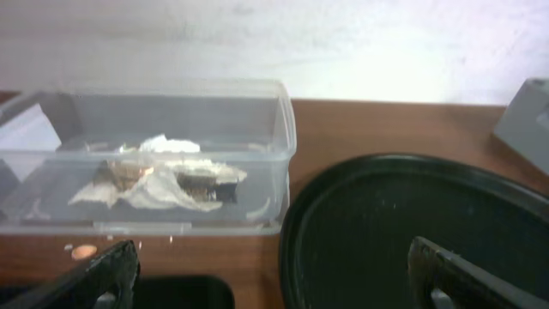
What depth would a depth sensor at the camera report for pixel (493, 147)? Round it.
48 cm
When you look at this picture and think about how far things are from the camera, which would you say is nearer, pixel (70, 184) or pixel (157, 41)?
Pixel (70, 184)
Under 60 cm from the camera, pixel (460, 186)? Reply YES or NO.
YES
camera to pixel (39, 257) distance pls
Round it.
27 cm
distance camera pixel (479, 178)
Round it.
38 cm
